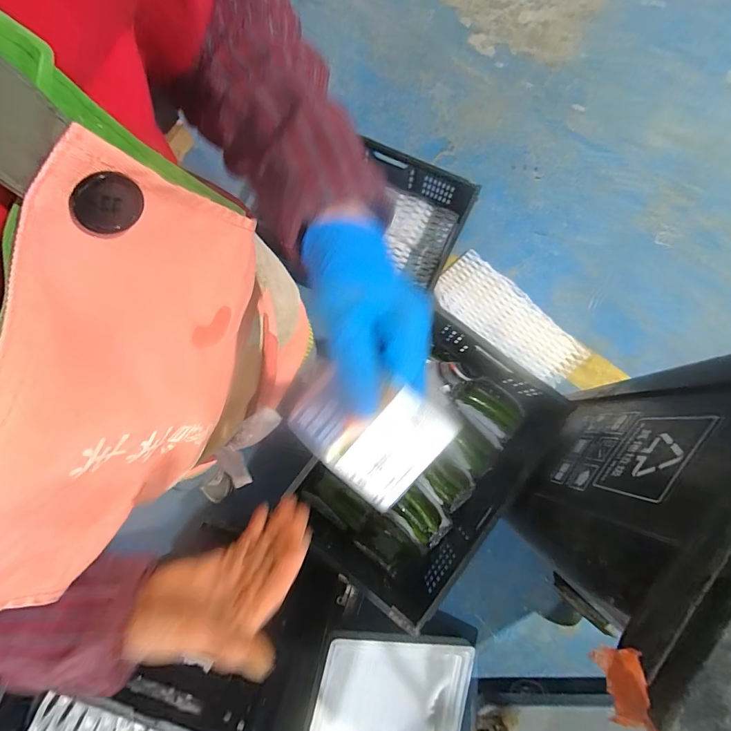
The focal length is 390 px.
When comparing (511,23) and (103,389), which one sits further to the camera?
(511,23)

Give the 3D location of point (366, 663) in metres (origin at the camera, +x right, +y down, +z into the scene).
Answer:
(0.003, 0.809, 1.047)

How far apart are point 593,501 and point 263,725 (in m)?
0.591

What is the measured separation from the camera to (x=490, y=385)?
1.022 meters

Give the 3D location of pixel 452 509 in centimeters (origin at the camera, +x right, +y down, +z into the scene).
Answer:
(22.9, 37.7, 100.9)

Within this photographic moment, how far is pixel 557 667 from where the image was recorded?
1144mm

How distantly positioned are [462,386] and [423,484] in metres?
0.277

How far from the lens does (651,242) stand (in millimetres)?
1444

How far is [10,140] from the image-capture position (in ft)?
0.370

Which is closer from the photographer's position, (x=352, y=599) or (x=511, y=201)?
(x=352, y=599)

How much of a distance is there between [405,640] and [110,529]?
1041 millimetres

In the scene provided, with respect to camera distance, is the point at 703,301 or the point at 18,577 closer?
the point at 18,577

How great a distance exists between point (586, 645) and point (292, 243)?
1.451 metres

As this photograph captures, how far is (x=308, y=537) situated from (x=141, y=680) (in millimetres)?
434

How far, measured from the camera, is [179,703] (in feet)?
1.725

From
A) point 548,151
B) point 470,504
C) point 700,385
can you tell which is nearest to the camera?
point 700,385

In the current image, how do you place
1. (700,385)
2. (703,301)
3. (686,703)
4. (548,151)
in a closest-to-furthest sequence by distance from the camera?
(686,703)
(700,385)
(703,301)
(548,151)

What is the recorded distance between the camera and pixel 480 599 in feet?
3.977

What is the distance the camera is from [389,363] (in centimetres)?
22.3

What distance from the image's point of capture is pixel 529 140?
149.5cm

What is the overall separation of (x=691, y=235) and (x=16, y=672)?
1.996 metres

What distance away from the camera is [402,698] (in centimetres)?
108.5

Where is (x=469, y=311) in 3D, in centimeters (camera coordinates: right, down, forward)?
(35.4, -18.4, 131.1)
